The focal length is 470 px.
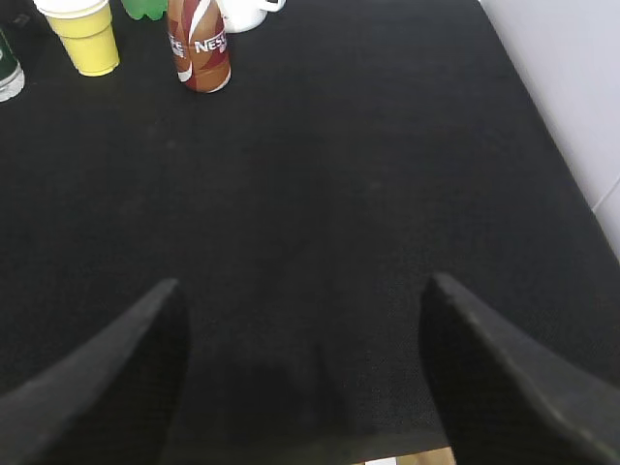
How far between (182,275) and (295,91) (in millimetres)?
215

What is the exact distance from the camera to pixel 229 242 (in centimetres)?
37.1

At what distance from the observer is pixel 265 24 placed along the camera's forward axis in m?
0.520

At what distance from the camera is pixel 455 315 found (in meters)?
0.097

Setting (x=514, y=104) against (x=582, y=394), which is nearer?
(x=582, y=394)

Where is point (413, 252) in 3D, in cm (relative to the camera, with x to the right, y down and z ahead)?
(7.9, 2.9, 37.0)

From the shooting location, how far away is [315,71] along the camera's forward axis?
48.2 cm

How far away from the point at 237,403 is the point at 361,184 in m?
0.198

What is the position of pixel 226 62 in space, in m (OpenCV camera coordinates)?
(-0.082, -0.145, 0.454)

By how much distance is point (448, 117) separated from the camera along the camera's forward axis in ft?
1.473

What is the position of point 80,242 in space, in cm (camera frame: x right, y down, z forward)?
(-17.8, 2.1, 36.8)

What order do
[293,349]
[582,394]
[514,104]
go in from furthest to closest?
[514,104] → [293,349] → [582,394]

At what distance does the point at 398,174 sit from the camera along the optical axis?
41.1cm

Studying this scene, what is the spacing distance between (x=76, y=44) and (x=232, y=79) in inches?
5.67

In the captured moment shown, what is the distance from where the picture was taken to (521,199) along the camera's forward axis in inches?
15.75

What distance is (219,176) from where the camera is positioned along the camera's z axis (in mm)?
406

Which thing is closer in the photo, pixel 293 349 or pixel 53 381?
pixel 53 381

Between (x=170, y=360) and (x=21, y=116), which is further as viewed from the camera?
(x=21, y=116)

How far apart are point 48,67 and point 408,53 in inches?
14.31

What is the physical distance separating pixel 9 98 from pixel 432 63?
41.3 cm

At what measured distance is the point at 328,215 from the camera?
38.7 cm

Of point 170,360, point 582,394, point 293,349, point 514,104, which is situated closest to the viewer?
point 582,394

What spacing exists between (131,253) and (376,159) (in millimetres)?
217
